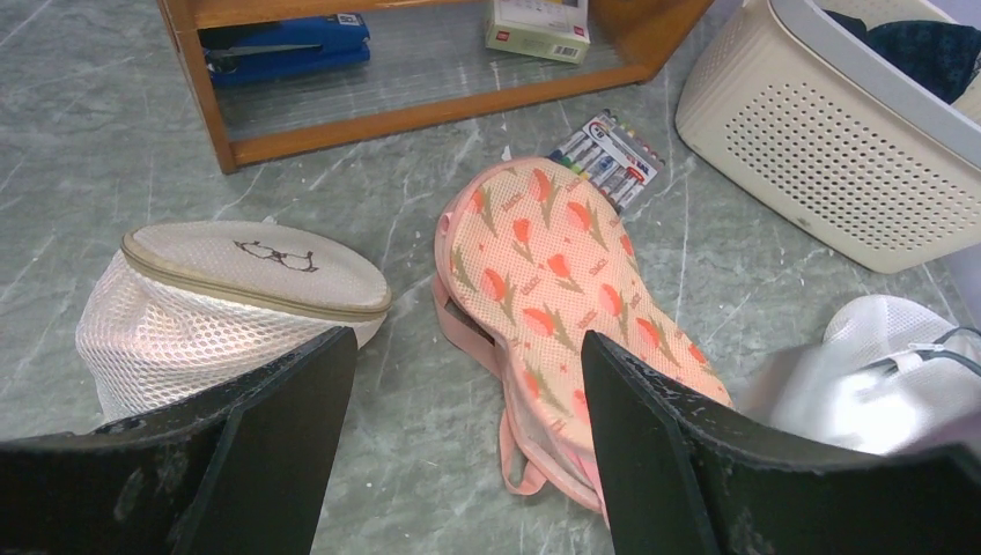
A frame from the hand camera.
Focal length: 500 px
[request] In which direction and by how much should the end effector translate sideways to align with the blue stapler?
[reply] left: 0.173 meters
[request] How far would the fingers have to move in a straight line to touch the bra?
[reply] 0.278 meters
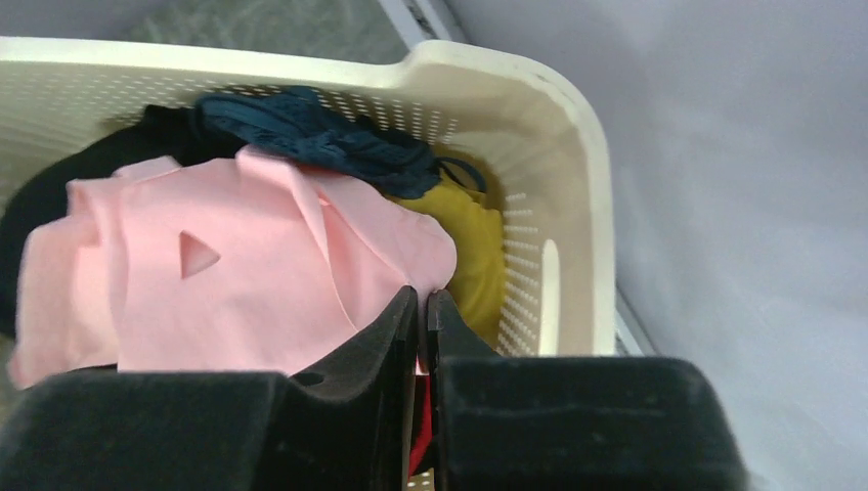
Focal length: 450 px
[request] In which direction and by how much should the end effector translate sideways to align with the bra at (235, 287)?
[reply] left: 0.078 meters
